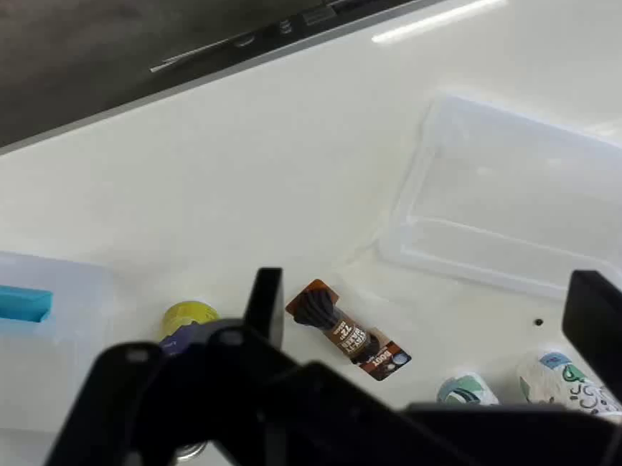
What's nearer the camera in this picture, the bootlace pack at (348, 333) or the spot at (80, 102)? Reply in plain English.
Weighing the bootlace pack at (348, 333) against the spot at (80, 102) for camera distance, the nearer is the bootlace pack at (348, 333).
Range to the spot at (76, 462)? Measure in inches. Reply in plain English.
The spot at (76, 462) sits 3.2 in from the camera.
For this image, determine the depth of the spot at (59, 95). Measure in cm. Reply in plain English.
The spot at (59, 95) has a depth from the camera of 121.8 cm.
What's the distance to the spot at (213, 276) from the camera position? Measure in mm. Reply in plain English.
The spot at (213, 276) lies at roughly 499 mm from the camera.
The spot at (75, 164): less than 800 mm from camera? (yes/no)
Yes.
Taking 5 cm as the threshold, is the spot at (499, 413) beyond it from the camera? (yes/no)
Yes.
